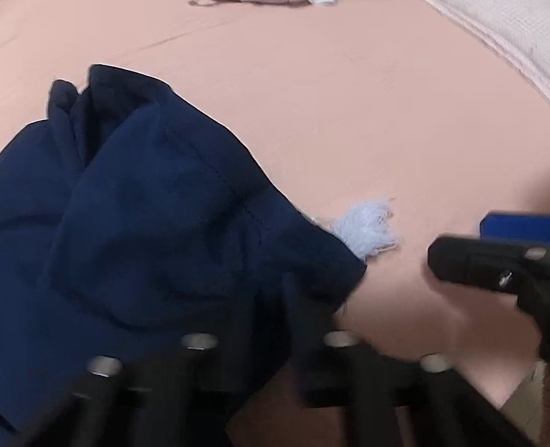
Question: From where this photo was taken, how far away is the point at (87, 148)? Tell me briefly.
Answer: Looks like 140mm.

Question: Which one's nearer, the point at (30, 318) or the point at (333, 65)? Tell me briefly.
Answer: Looks like the point at (30, 318).

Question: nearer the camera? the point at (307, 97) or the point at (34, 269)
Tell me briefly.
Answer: That would be the point at (34, 269).

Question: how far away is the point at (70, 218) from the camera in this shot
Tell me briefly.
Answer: 120mm or so.

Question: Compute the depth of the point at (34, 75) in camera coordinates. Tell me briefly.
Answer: 201mm from the camera.

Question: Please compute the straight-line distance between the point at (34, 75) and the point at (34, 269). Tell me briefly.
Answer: That's roughly 210mm.

